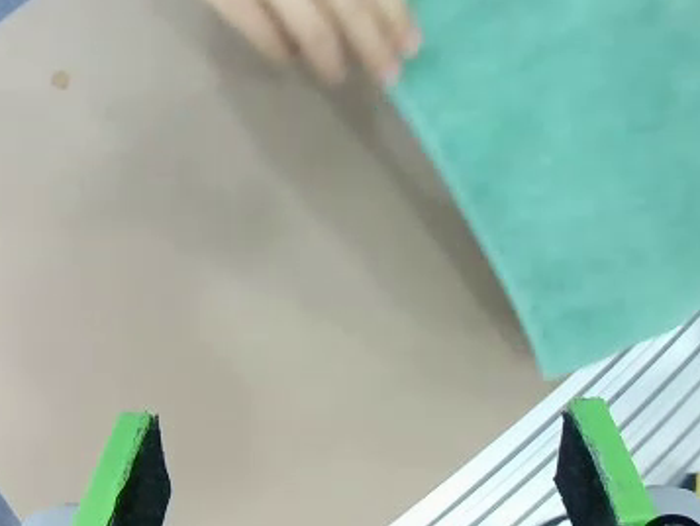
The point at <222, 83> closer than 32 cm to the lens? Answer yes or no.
no
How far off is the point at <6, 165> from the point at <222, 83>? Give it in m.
0.218 m
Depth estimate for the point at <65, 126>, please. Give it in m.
0.614 m
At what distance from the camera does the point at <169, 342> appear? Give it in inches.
23.1 in
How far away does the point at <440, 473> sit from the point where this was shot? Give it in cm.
57.6 cm
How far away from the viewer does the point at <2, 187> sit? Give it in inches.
23.7 in
